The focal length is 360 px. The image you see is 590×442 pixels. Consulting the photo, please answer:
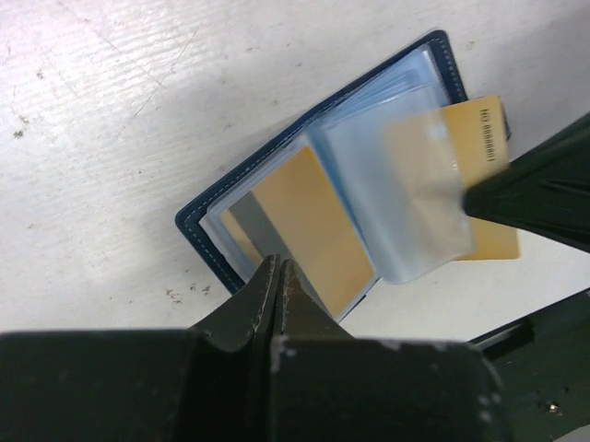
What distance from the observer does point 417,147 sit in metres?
0.173

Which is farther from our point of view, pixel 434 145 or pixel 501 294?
pixel 501 294

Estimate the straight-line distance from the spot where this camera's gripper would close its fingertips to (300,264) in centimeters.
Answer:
2.5

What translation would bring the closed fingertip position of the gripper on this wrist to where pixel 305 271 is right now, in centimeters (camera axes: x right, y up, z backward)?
(1.1, -0.5, -2.6)

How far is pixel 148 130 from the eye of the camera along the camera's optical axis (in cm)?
15.9

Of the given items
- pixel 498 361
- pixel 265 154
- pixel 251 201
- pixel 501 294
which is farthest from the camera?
pixel 498 361

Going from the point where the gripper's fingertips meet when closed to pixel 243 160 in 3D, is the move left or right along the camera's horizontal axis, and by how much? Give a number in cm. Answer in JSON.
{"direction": "left", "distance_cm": 1.9}

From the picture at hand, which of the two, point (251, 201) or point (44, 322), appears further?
point (44, 322)

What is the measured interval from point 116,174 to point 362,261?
12.7 centimetres

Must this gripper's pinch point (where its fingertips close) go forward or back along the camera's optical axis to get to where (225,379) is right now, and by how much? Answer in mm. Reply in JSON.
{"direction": "back", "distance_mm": 101}

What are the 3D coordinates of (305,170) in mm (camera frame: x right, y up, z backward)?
(6, 25, -166)

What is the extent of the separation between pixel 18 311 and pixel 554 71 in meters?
0.306

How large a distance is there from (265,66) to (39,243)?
131mm

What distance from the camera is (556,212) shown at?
5.99 inches

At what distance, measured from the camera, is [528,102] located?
0.665 ft

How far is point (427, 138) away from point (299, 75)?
6.7 centimetres

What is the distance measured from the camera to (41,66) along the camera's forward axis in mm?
142

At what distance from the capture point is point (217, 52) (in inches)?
6.12

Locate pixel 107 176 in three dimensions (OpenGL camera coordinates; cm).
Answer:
(-8.3, 2.2, -16.1)

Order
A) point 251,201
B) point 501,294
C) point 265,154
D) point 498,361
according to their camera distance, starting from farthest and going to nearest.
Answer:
point 498,361
point 501,294
point 265,154
point 251,201

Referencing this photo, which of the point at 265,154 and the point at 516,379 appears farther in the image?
the point at 516,379

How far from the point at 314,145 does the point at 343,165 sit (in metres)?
0.017

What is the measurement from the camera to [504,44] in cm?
18.7

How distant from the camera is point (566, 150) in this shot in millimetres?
140

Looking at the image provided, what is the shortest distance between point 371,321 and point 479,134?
126 mm

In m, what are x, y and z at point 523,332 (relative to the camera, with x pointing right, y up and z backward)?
(0.175, -0.082, -0.272)

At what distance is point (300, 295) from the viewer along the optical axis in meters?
0.102
